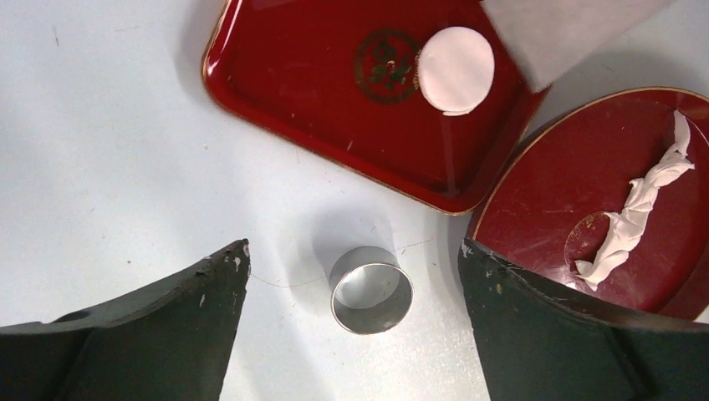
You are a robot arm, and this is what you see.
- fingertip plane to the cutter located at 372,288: 7.3 centimeters
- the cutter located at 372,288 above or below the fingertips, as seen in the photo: below
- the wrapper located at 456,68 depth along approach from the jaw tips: 18.0 centimeters
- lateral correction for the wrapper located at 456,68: right
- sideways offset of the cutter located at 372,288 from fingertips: right 1.6 centimeters
